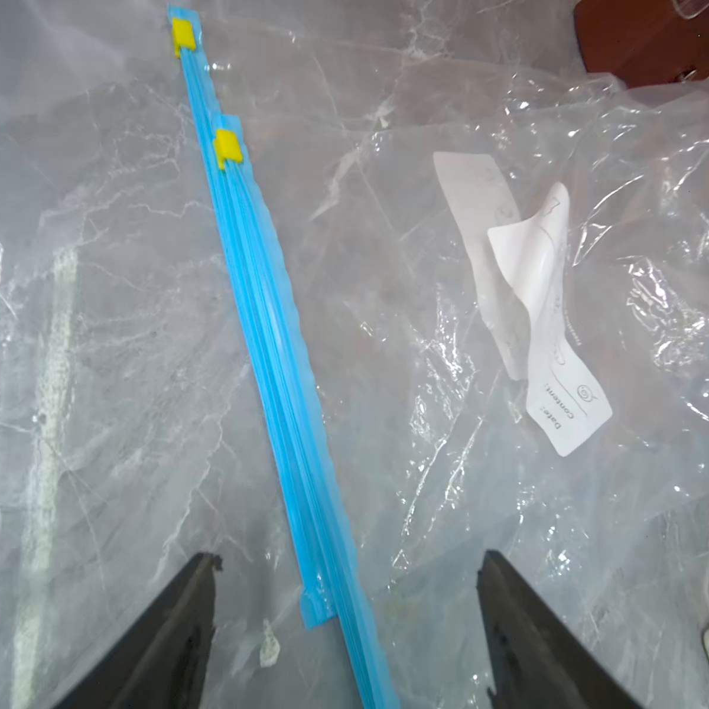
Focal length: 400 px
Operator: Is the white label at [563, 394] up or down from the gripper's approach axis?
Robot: down
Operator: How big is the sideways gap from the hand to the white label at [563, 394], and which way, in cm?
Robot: right: 12.9 cm
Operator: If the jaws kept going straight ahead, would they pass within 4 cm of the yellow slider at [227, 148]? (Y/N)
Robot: N
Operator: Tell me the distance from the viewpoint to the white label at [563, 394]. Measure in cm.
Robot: ~24.1 cm
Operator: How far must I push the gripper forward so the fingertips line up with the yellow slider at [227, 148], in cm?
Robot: ~13.3 cm
